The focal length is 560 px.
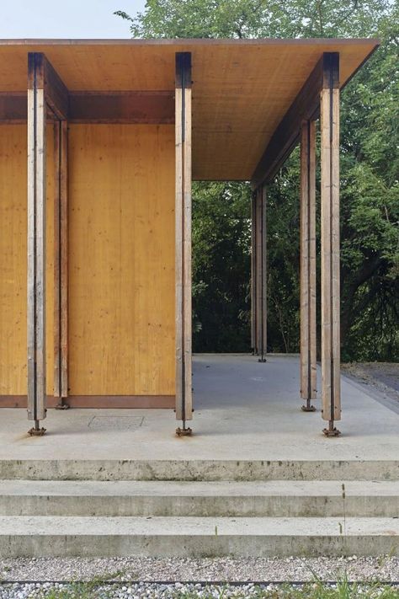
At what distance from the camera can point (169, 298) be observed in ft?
17.5

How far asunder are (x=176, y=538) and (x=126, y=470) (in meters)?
0.73

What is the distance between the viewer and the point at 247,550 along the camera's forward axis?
3047 mm

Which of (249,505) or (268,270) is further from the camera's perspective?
(268,270)

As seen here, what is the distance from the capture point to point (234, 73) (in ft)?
15.1

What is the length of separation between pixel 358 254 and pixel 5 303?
7.84 m

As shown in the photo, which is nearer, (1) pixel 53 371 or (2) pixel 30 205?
(2) pixel 30 205

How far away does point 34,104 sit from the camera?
4262 mm

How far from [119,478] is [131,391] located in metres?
1.70

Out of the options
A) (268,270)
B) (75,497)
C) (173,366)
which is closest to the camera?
(75,497)

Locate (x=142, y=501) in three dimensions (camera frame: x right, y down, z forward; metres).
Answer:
(-0.34, 1.21, 3.34)

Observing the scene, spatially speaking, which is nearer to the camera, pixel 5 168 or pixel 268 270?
pixel 5 168

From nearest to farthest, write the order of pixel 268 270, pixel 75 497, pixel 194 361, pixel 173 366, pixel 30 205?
pixel 75 497 → pixel 30 205 → pixel 173 366 → pixel 194 361 → pixel 268 270

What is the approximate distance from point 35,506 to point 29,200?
2.24 m

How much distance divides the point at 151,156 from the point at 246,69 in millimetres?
1241

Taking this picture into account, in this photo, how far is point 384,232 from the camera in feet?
34.9

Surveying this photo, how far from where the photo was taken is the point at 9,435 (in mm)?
4285

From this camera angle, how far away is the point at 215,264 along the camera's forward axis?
13133 mm

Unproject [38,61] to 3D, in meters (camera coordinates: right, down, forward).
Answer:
(-1.22, -1.81, 4.23)

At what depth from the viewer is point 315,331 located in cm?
545

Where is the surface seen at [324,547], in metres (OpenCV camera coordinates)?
(0.68, 1.35, 3.06)

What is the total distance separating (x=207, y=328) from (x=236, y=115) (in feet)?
25.9

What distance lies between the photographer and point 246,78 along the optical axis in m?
4.75
